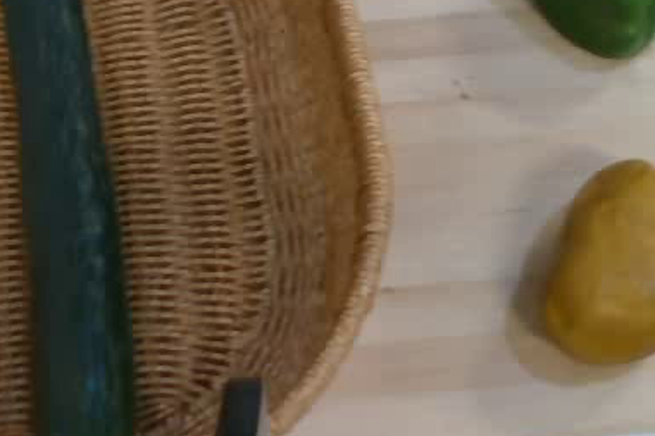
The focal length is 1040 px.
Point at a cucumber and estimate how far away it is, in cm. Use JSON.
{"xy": [69, 204], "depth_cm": 42.7}
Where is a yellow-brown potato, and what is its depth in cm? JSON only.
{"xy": [636, 233], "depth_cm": 41.6}
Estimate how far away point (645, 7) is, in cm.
47.4
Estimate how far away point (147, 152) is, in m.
0.485
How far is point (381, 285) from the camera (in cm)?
46.5
